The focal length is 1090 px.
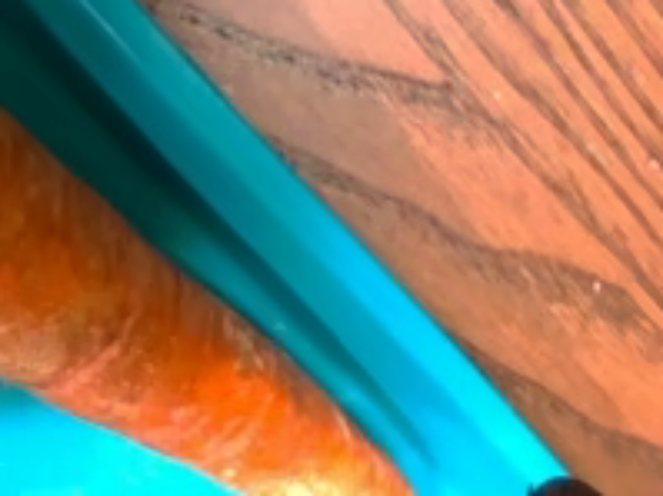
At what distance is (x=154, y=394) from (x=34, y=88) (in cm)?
4.0

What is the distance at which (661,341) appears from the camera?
18.5cm

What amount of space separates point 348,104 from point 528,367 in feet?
0.18

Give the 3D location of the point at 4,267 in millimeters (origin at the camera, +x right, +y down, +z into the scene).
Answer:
(-34, 2, 109)

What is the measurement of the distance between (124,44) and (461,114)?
5.2cm

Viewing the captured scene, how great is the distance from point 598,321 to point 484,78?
0.05 meters

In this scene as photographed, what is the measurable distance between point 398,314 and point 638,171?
0.150 ft

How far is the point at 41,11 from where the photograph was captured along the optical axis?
0.12 meters

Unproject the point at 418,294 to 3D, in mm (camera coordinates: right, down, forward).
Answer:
(12, 7, 166)

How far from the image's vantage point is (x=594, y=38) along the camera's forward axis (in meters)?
0.16

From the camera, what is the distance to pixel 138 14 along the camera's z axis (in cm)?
12.4

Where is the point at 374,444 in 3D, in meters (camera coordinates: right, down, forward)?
(0.005, 0.027, 0.154)

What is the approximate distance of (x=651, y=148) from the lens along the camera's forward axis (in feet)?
0.55

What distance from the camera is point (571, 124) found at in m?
0.16

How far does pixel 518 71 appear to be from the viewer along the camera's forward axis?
155 mm

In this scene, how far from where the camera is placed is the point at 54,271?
0.11 metres

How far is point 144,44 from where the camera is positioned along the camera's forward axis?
12.5 cm

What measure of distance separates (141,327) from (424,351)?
4.7 centimetres
